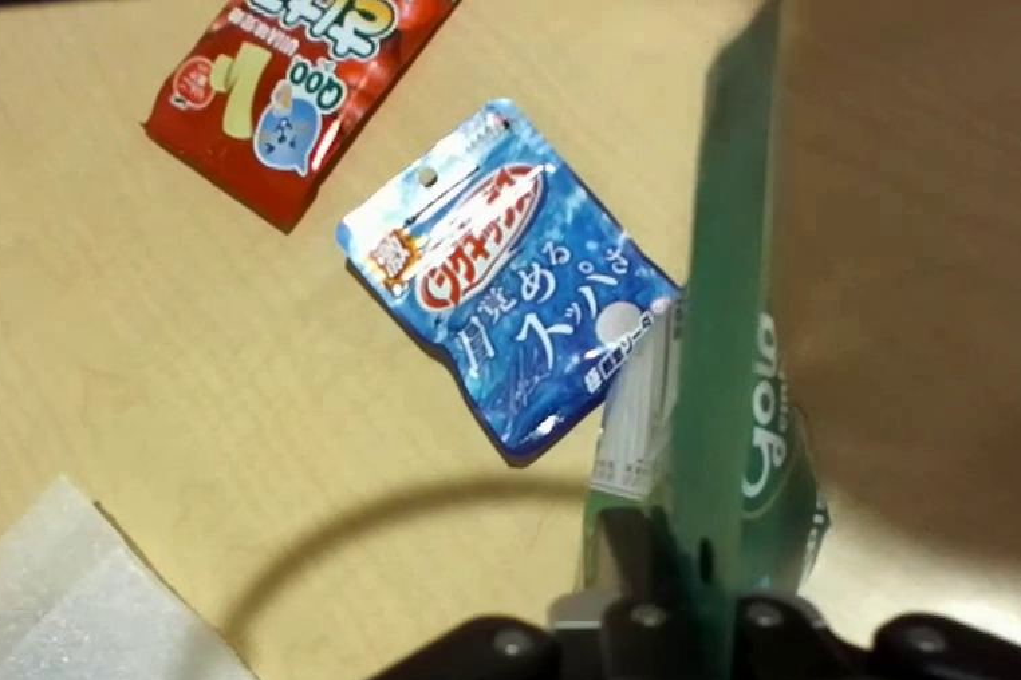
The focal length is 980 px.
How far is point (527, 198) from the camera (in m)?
0.370
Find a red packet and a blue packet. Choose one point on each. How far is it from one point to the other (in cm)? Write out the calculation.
Red packet: pixel (291, 68), depth ≈ 41.0 cm
Blue packet: pixel (500, 263), depth ≈ 36.4 cm
Difference in the image plane ≈ 12.6 cm
Depth difference = 41.0 - 36.4 = 4.6 cm
Distance = √(difference in the image plane² + depth difference²) = √(12.6² + 4.6²) = 13.4 cm
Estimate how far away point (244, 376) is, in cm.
40.1
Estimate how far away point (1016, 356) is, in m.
0.313
